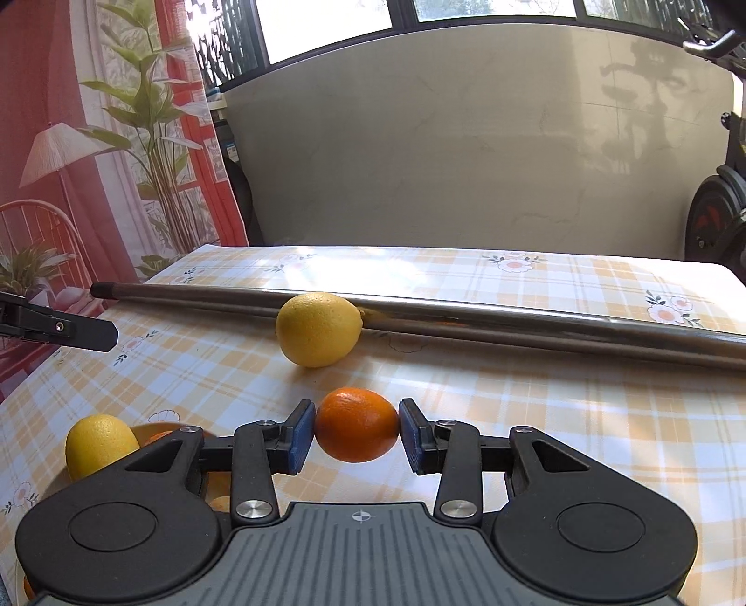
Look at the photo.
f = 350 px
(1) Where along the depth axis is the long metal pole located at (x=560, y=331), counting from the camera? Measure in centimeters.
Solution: The depth is 21.0 cm.
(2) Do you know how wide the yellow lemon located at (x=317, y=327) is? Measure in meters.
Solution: About 0.062 m across.
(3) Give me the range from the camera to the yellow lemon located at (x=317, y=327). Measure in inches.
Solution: The yellow lemon located at (x=317, y=327) sits about 9.3 in away.
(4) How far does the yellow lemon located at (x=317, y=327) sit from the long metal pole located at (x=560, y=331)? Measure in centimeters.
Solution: Somewhere around 16.9 cm.
